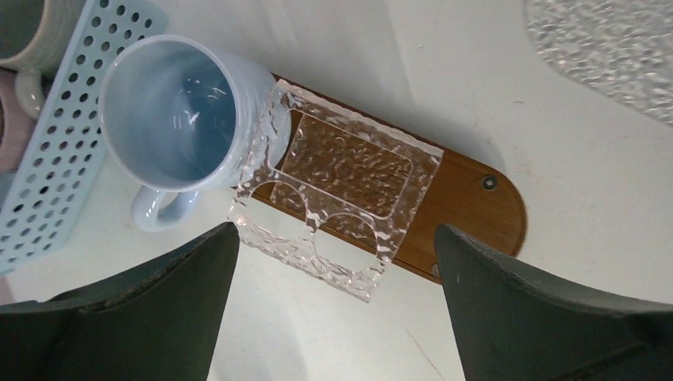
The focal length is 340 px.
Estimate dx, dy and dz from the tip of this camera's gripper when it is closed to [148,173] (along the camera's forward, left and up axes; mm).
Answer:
(61, 116, 30)

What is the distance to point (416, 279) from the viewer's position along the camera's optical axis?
0.30 meters

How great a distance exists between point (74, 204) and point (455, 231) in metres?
0.36

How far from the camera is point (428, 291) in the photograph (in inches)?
11.93

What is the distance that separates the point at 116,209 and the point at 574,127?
420 mm

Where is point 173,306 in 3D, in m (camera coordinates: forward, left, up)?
(0.093, 0.045, -0.032)

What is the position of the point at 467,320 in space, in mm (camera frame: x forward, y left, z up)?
(113, -43, -43)

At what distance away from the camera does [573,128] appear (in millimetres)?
267

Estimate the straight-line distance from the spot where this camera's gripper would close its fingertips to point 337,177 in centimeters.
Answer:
12.6

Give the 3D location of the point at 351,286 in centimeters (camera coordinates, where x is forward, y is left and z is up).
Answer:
(20.7, -0.7, -5.8)

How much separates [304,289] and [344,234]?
0.08 metres

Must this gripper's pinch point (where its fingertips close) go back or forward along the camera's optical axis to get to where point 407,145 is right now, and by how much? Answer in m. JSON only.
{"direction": "forward", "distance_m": 0.084}

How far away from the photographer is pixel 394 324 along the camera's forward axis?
31.3 centimetres

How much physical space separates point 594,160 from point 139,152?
0.33 m

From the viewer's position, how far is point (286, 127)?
0.26 m

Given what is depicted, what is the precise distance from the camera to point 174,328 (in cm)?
9.3

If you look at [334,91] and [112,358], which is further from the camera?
[334,91]

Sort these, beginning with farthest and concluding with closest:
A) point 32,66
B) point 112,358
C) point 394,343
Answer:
point 394,343, point 32,66, point 112,358

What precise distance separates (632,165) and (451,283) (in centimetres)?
23.7

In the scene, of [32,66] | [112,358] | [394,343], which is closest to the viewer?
[112,358]

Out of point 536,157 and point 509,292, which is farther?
point 536,157

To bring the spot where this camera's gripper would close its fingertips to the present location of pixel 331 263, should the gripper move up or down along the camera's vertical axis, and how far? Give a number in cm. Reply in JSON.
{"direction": "down", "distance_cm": 2.6}

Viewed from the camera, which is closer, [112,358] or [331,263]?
[112,358]

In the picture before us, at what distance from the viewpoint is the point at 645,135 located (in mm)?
260

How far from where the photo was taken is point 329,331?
32.3cm

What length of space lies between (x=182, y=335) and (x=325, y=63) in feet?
0.80

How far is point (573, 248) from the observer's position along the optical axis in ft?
0.92
